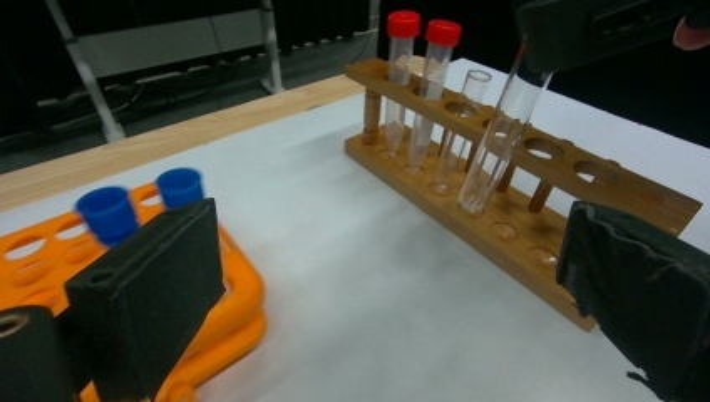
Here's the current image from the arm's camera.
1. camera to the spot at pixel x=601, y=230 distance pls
2.9 inches
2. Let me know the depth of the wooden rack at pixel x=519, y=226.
10.3 inches
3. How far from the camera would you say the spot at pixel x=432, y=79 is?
9.8 inches
